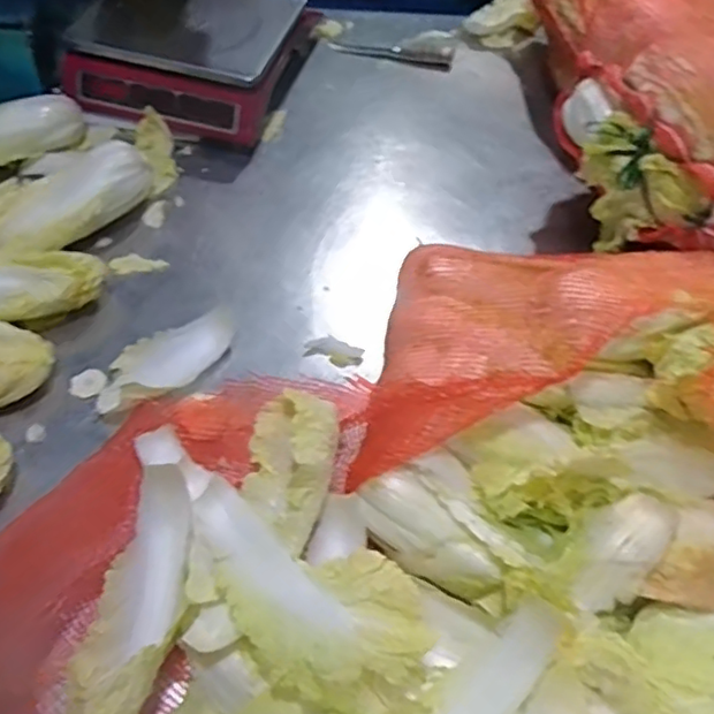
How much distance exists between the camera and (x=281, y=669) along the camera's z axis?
534mm

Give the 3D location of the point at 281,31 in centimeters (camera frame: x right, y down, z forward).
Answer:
(-10.8, -46.4, 97.0)

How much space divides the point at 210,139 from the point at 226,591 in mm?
658

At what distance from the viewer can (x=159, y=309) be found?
2.616ft

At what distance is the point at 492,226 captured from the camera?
943mm

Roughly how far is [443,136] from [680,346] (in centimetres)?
54.3

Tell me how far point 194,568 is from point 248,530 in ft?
0.19

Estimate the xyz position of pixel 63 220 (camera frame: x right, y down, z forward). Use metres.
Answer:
(-0.347, -0.161, 0.790)

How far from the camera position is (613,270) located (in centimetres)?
70.0

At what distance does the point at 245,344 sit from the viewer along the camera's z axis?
2.573 ft

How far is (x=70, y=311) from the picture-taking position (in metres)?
0.78

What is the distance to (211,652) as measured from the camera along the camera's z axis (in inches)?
22.02

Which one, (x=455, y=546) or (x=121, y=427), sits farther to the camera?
(x=121, y=427)

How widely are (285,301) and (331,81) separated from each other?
0.45 metres

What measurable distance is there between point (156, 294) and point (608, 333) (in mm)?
502

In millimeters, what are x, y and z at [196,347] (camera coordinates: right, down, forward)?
(-181, -11, 767)

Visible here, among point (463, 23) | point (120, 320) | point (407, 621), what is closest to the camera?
point (407, 621)

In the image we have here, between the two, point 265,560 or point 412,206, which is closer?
point 265,560

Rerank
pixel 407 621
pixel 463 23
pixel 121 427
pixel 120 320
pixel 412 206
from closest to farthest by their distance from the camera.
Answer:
1. pixel 407 621
2. pixel 121 427
3. pixel 120 320
4. pixel 412 206
5. pixel 463 23

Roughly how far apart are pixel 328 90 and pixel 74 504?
72.6 centimetres

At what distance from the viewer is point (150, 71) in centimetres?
92.9

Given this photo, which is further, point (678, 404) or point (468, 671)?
point (678, 404)

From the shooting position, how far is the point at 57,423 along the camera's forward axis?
717 millimetres
